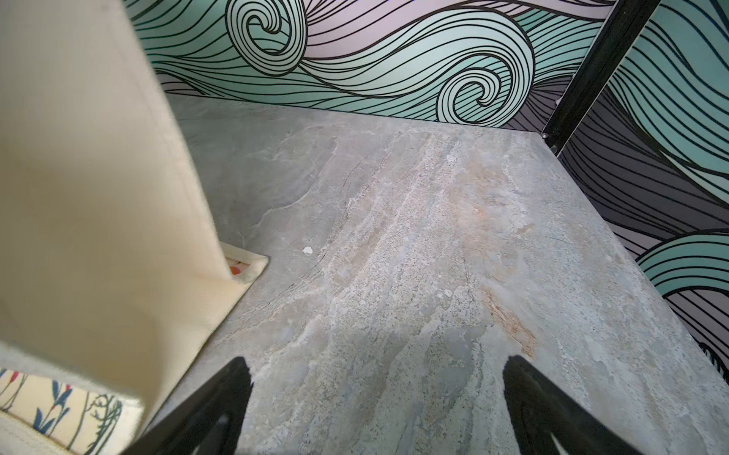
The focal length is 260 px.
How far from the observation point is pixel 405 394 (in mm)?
161

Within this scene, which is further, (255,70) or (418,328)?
(255,70)

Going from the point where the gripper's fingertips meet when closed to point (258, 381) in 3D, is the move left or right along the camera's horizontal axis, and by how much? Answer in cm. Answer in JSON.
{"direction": "left", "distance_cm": 7.0}

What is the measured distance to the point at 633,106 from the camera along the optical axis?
335 mm

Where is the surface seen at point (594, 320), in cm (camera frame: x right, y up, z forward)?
(18.2, -7.3, 20.9)

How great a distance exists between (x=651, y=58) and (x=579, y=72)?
3.20 inches

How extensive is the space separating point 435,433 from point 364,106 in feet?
1.370

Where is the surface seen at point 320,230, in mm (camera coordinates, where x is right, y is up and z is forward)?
(-47, -5, 238)

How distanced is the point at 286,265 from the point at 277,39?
34.6 centimetres

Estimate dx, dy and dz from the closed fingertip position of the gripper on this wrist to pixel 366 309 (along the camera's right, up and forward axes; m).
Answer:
(-0.004, -0.009, 0.098)

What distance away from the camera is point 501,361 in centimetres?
18.0

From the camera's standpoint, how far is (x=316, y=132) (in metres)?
0.350

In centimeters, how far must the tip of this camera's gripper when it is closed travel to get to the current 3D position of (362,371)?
8.1

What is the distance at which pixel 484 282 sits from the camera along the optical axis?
220mm

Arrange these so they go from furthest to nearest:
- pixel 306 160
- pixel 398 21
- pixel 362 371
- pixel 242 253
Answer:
1. pixel 398 21
2. pixel 306 160
3. pixel 242 253
4. pixel 362 371

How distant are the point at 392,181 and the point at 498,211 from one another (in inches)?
4.71

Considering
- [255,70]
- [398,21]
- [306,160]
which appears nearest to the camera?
[306,160]

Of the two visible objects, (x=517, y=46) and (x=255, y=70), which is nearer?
(x=517, y=46)

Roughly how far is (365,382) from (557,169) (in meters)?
0.355

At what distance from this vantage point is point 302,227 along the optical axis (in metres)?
0.238

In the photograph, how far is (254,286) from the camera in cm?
19.6

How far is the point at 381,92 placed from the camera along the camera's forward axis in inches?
16.60

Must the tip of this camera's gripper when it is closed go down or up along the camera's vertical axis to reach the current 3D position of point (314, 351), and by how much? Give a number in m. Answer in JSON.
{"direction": "down", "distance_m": 0.028}

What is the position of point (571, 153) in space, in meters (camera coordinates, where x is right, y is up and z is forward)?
(0.336, 0.112, 0.430)

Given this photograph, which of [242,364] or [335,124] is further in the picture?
[335,124]

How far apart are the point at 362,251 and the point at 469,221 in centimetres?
11.9

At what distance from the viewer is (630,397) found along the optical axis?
0.174 m
